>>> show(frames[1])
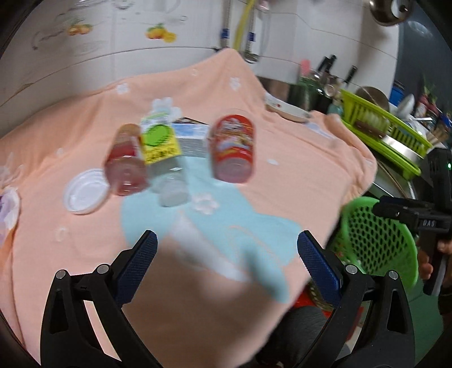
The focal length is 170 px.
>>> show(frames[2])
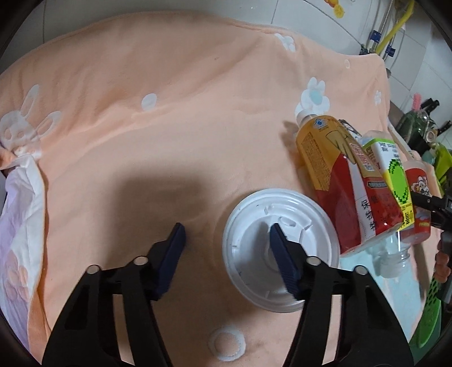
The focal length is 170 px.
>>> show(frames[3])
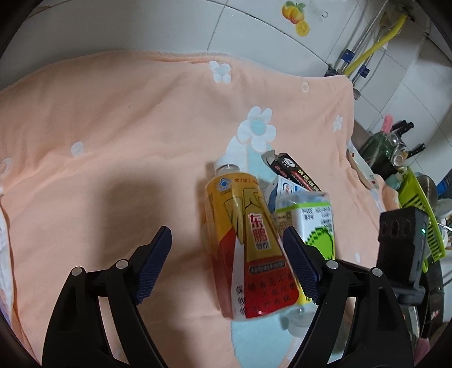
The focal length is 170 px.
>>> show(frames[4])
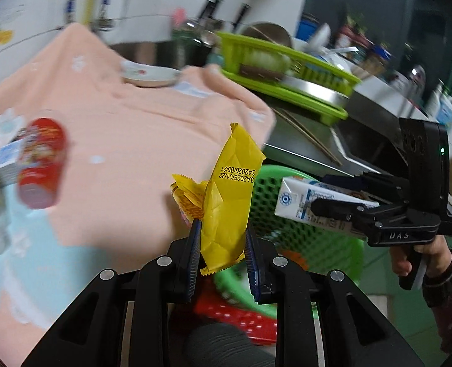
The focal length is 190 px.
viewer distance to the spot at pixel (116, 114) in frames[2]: 0.165m
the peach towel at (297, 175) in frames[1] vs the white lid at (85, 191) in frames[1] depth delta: 0.090m
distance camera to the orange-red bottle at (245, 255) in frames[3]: 0.125m
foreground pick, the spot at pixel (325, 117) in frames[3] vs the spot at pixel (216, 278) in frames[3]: the spot at pixel (216, 278) in frames[3]
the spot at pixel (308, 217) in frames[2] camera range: 0.135m
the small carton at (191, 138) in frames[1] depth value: 0.297m
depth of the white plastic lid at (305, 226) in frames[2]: 0.134m
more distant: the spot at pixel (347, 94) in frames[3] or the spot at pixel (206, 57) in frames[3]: the spot at pixel (347, 94) in frames[3]
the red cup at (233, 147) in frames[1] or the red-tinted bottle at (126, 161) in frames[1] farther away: the red cup
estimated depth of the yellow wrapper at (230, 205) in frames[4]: 0.116m
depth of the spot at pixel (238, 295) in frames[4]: 0.183m
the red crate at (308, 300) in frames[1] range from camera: 0.361m
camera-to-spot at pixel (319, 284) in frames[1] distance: 0.070m
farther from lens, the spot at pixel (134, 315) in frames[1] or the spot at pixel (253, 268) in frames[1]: the spot at pixel (253, 268) in frames[1]
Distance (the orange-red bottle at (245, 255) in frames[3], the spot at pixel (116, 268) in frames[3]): 0.092m
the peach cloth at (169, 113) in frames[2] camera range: 0.195m
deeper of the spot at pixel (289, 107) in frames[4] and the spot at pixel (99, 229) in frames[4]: the spot at pixel (289, 107) in frames[4]
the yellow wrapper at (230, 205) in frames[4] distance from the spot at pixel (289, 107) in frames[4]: 0.514m
